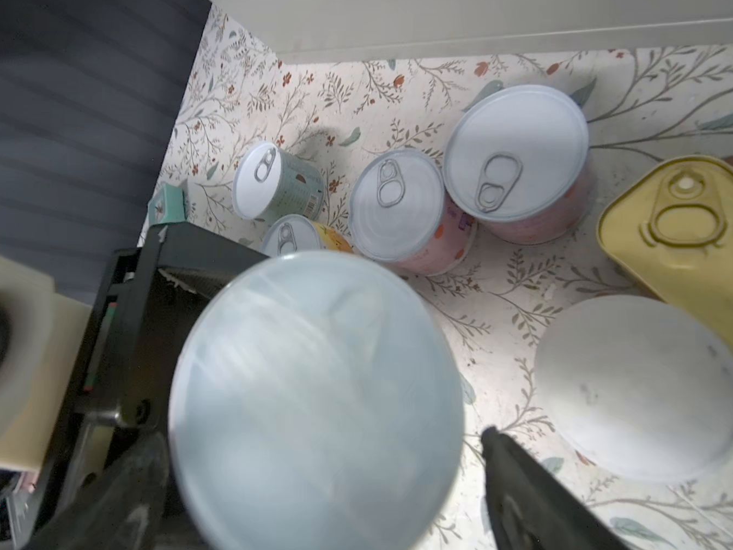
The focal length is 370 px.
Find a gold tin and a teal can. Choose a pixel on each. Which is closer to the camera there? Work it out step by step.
Gold tin: at (729, 266), depth ~ 15.2 cm
Teal can: at (276, 181), depth ~ 33.9 cm
Depths: 15.2 < 33.9
Answer: gold tin
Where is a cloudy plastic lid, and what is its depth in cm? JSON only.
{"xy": [315, 408], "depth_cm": 9.3}
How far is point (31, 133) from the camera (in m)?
0.57
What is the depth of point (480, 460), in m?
0.24
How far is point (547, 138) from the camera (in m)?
0.20
